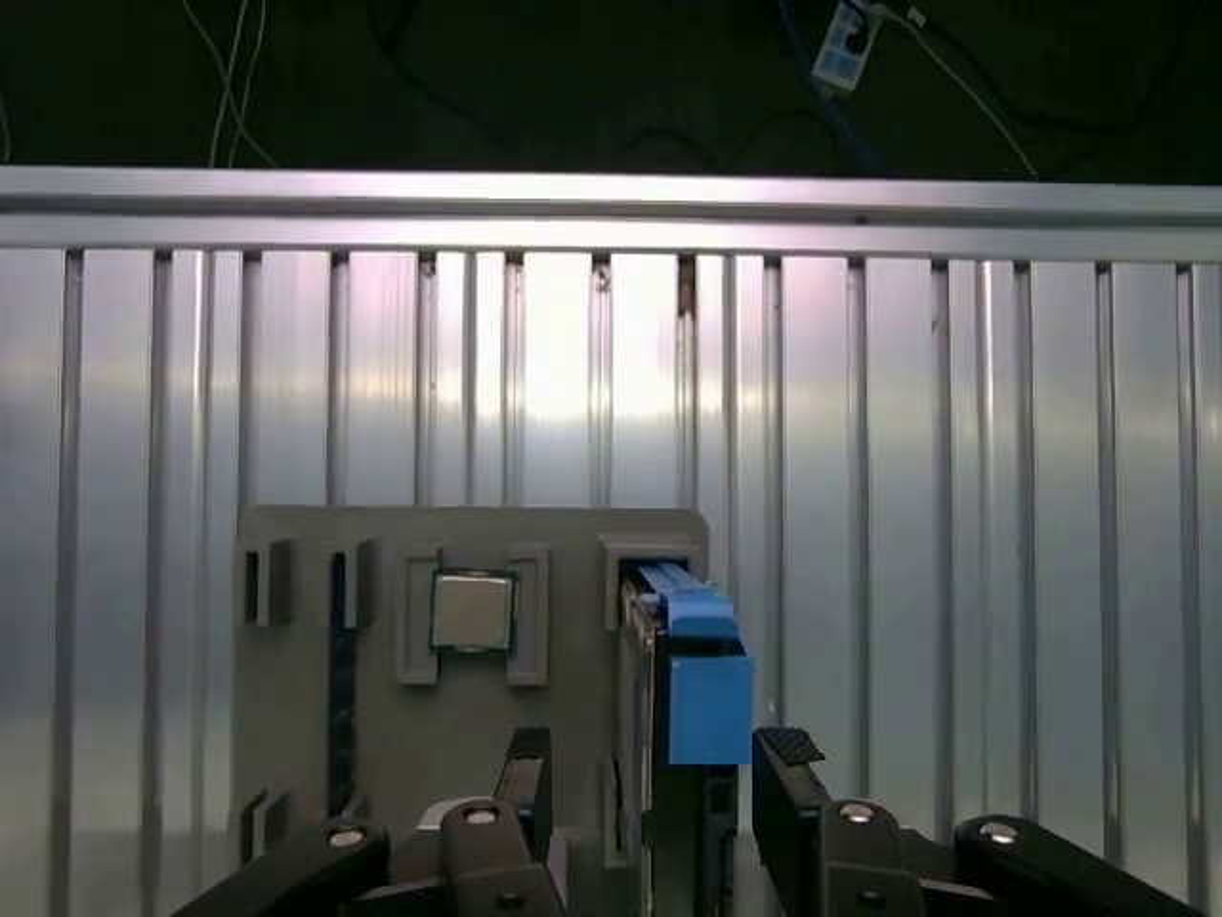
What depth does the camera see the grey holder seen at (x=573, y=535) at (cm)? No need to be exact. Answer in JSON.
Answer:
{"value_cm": 34}
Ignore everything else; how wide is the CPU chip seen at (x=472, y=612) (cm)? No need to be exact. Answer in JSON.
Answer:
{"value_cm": 3}
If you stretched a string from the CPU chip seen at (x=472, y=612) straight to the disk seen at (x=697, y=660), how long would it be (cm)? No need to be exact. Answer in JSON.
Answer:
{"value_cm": 16}
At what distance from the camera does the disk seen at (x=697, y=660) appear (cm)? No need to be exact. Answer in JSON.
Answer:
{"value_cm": 19}
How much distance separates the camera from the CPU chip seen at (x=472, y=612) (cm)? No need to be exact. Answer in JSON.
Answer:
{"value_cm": 32}
